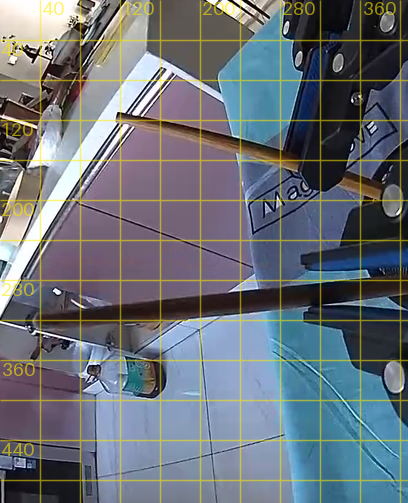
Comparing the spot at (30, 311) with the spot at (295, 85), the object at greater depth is the spot at (30, 311).
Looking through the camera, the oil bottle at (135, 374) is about 64.5 inches away.
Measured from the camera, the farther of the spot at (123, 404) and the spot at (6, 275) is the spot at (123, 404).
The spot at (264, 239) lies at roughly 14.6 inches from the camera.
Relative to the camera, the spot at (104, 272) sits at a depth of 47.4 inches.
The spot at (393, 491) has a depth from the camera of 8.1 inches.
